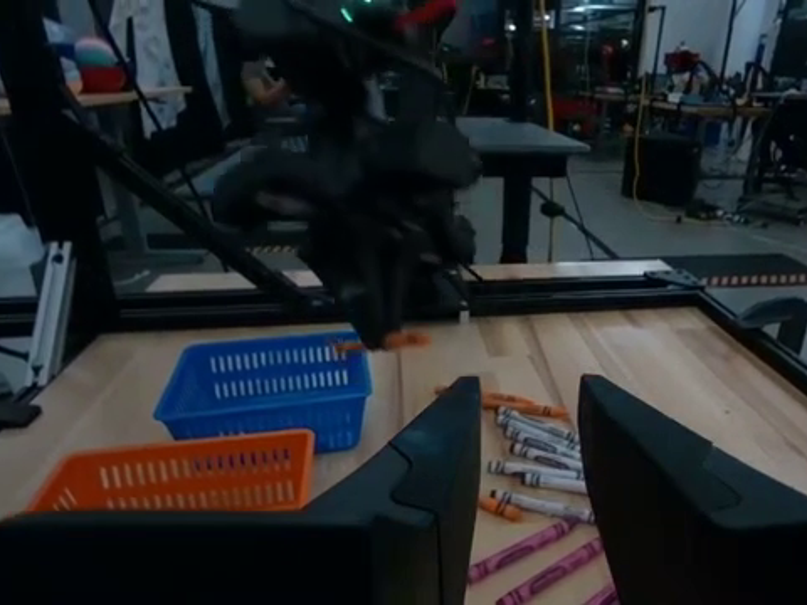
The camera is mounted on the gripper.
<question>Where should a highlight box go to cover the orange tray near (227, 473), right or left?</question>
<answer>left</answer>
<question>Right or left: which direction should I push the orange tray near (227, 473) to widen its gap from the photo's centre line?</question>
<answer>left</answer>
